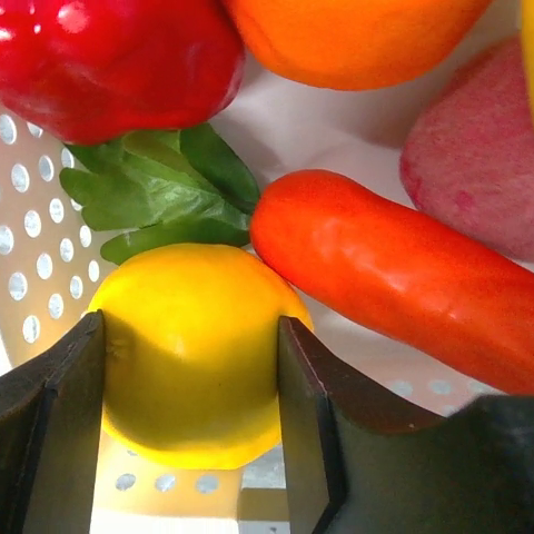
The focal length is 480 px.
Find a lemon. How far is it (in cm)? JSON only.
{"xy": [191, 300], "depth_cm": 13.3}
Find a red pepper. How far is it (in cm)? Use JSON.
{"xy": [104, 67], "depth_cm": 11.5}
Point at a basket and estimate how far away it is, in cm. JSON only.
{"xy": [25, 247], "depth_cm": 15.3}
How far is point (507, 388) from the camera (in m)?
0.13
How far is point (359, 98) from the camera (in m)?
0.17
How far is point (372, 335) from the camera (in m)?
0.21
